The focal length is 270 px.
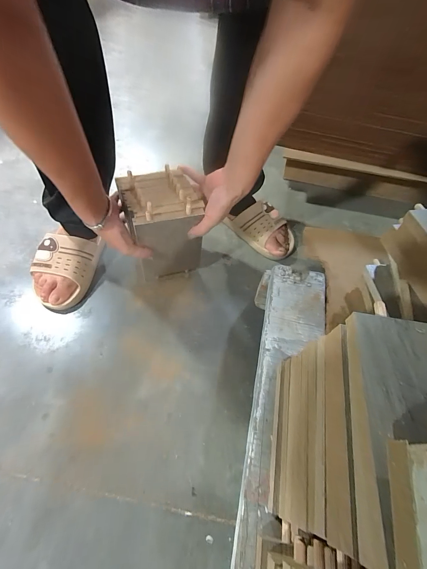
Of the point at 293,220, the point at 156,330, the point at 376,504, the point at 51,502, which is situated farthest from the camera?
the point at 293,220

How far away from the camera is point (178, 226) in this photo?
0.455 meters

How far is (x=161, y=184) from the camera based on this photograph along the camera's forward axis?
462 mm

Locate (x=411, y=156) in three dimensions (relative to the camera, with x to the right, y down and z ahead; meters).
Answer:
(0.656, -0.426, 0.898)

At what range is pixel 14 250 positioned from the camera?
598mm

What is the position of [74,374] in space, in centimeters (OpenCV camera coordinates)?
(-23.6, 15.3, 45.9)

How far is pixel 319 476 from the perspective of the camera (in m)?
0.213

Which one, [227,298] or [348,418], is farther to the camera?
[227,298]

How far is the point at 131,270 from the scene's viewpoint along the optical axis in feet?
1.869

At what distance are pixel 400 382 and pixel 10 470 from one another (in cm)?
49.9

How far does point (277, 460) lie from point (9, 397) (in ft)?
1.389

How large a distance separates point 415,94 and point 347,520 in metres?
1.253

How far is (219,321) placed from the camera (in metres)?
0.537

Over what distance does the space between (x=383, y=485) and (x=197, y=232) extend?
0.398m

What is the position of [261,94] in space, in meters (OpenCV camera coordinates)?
(0.057, -0.223, 0.316)

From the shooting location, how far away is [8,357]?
0.469 meters

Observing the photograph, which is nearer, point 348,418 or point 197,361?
point 348,418

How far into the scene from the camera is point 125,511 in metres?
0.367

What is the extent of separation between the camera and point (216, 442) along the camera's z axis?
0.414 metres

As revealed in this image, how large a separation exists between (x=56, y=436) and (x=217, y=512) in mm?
258

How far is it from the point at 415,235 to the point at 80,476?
1.832 feet

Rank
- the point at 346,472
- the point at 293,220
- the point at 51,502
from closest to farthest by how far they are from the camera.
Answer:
the point at 346,472
the point at 51,502
the point at 293,220

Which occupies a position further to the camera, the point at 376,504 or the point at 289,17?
the point at 289,17
